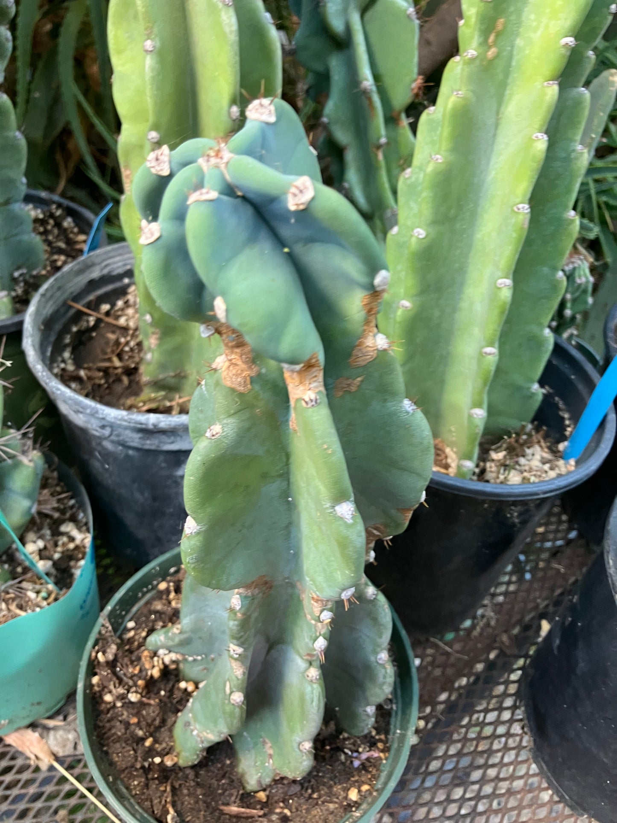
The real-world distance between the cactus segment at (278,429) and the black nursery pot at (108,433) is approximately 18.3 centimeters.
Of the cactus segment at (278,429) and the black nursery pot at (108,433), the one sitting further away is the black nursery pot.
